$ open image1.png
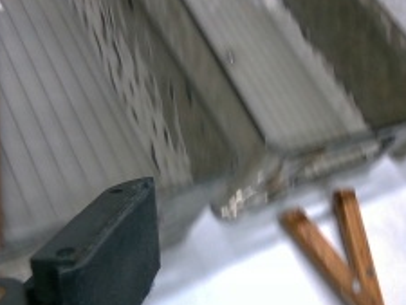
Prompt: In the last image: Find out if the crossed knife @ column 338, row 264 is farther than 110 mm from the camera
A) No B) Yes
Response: B

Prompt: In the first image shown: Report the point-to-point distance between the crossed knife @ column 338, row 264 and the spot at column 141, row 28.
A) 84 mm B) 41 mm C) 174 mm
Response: C

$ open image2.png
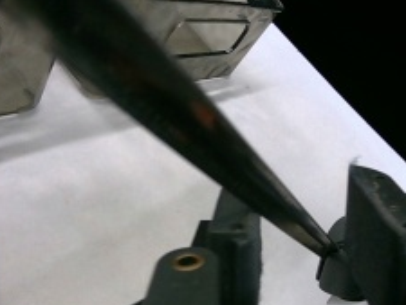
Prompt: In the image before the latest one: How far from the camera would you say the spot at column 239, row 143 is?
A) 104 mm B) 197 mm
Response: B

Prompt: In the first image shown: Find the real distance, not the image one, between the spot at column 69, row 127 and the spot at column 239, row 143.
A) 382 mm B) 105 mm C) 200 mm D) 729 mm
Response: B

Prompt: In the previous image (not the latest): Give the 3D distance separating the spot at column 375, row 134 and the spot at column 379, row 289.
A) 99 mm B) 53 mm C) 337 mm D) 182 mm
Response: A

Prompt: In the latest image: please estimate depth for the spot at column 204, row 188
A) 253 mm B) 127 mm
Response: A

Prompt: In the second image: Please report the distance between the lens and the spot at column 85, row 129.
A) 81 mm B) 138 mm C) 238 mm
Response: C

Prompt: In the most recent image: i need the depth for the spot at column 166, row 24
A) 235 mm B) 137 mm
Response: A

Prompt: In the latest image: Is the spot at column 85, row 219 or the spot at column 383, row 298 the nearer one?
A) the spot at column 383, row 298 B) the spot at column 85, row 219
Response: A

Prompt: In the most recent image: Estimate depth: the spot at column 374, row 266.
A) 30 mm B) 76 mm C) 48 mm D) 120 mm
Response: B

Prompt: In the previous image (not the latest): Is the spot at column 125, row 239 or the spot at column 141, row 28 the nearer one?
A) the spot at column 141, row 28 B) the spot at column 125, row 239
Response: B

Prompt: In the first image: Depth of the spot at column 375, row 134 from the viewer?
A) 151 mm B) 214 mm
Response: B

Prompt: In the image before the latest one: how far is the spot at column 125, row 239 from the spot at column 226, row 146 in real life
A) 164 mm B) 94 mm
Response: B

